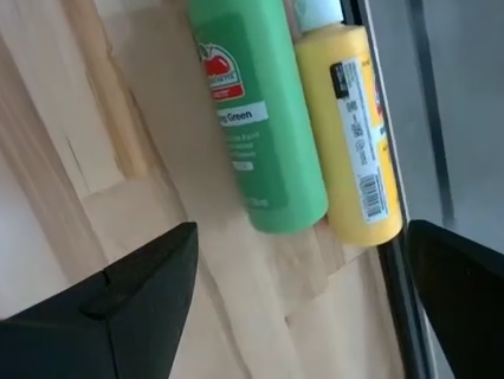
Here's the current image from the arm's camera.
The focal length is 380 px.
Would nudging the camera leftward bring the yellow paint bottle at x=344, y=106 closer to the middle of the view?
no
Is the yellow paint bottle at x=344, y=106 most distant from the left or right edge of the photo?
left
